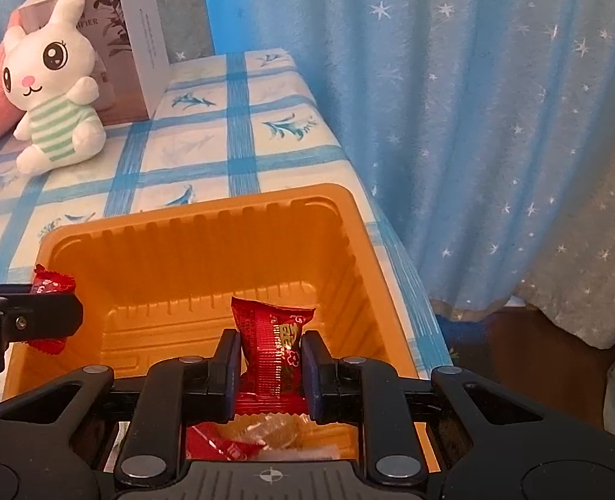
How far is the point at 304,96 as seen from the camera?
0.502 metres

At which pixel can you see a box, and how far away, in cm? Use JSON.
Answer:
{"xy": [129, 39], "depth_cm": 41.8}

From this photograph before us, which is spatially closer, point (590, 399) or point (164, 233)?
point (164, 233)

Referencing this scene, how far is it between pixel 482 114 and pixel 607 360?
0.888 m

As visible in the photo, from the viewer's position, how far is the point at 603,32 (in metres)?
0.542

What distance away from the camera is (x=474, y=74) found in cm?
62.5

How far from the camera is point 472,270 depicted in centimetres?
101.0

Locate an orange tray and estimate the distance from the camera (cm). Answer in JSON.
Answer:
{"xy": [333, 222], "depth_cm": 28.1}

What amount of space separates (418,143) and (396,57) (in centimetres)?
15.6

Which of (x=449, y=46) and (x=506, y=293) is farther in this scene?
(x=506, y=293)

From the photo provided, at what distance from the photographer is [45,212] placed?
1.243ft

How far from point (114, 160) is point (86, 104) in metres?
0.071

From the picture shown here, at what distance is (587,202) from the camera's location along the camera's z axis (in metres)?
0.854

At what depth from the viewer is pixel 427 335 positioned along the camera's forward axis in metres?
0.280

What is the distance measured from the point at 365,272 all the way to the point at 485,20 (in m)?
0.537

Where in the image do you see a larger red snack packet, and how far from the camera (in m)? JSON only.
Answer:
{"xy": [272, 347], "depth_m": 0.141}

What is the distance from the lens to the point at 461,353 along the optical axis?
110.7 centimetres

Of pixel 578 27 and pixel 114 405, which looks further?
pixel 578 27

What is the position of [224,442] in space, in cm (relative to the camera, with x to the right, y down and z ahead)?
(-4.1, 9.9, 20.5)

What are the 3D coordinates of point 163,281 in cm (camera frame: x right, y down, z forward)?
(-10.2, 2.3, 29.8)
